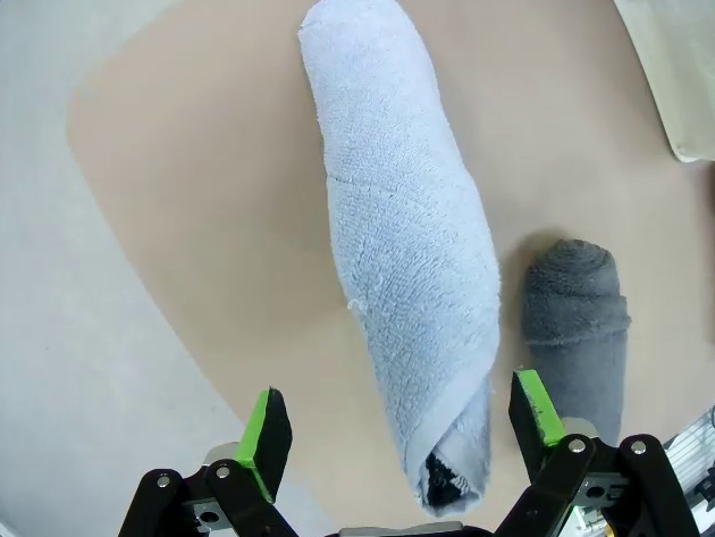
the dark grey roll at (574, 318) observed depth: 8.9 inches
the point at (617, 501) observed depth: 3.0 inches
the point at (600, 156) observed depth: 10.3 inches
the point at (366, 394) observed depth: 12.5 inches
